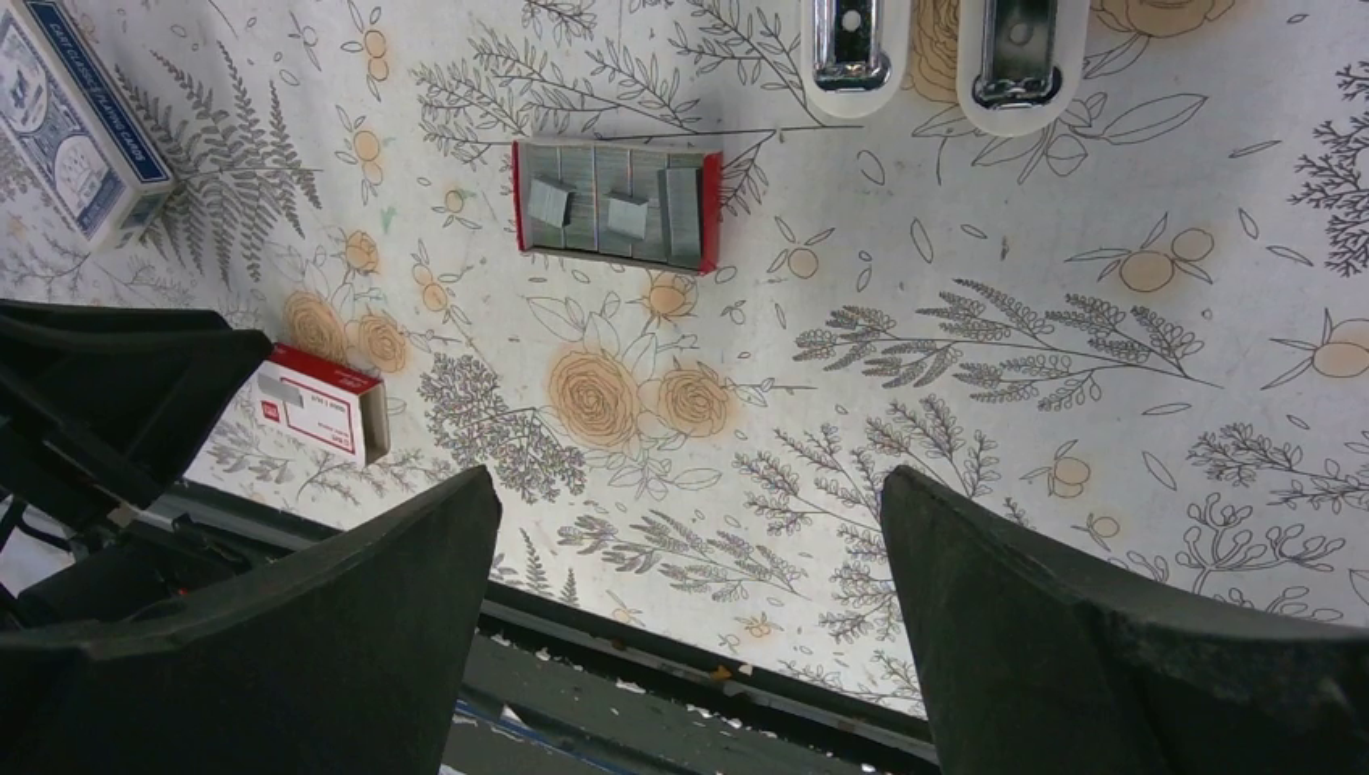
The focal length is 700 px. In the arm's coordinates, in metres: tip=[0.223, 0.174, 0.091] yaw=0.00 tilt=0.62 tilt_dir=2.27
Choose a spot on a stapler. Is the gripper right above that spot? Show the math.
Stapler: pixel (1013, 73)
Spot straight below the gripper: (805, 350)
Offset right in the picture ≈ 0.049 m
Offset up in the picture ≈ 0.079 m
Picture right, in the arm's axes = (cos(yaw), sin(yaw)) = (cos(0.00), sin(0.00)) = (1.000, 0.000)
Picture up, in the arm's axes = (-sin(yaw), cos(yaw)) = (0.000, 1.000)
Move = offset right × picture right + offset up × picture up = 0.049 × (1.000, 0.000) + 0.079 × (0.000, 1.000) = (0.049, 0.079) m
Goal = tip + move = (0.223, 0.174) + (0.049, 0.079) = (0.272, 0.253) m
Length of the move = √(0.049² + 0.079²) = 0.093 m
Lined up (within 0.02 m)? 0.093 ≥ 0.02, so no
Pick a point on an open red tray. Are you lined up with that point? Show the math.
Open red tray: pixel (619, 204)
Spot straight below the gripper: (805, 350)
Offset right in the picture ≈ -0.058 m
Offset up in the picture ≈ 0.044 m
Picture right, in the arm's axes = (cos(yaw), sin(yaw)) = (cos(0.00), sin(0.00)) = (1.000, 0.000)
Picture up, in the arm's axes = (-sin(yaw), cos(yaw)) = (0.000, 1.000)
Move = offset right × picture right + offset up × picture up = -0.058 × (1.000, 0.000) + 0.044 × (0.000, 1.000) = (-0.058, 0.044) m
Goal = tip + move = (0.223, 0.174) + (-0.058, 0.044) = (0.165, 0.218) m
Length of the move = √((-0.058)² + 0.044²) = 0.073 m
Lined up (within 0.02 m)? 0.073 ≥ 0.02, so no
